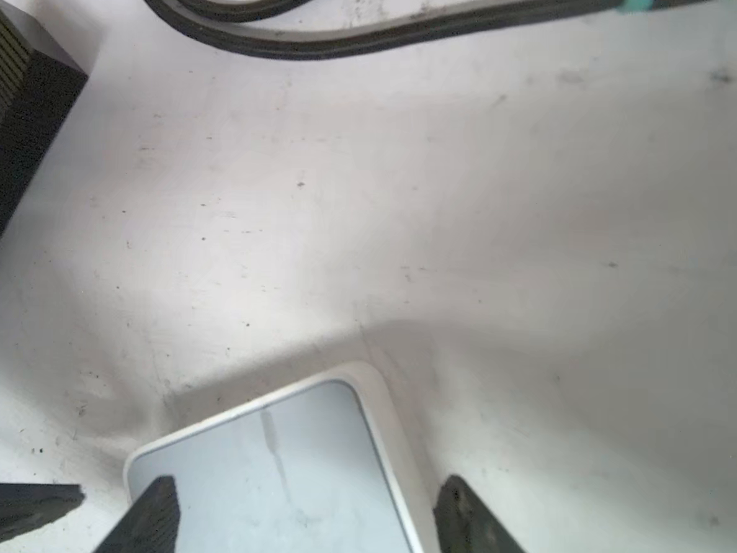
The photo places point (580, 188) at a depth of 131mm.
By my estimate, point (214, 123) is 170mm from the camera.
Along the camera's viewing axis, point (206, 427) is 139mm out.
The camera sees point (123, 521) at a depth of 73mm.
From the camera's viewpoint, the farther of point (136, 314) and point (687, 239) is point (136, 314).
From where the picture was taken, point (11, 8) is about 188mm away.
